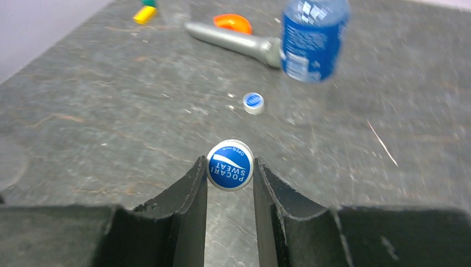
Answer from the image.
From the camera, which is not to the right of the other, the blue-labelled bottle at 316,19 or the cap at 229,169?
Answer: the cap
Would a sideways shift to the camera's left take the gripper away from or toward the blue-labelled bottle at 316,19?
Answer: away from
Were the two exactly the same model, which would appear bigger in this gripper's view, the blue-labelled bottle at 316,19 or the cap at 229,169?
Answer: the cap
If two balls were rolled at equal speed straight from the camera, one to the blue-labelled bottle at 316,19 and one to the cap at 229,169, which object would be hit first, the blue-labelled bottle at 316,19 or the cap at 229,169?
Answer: the cap
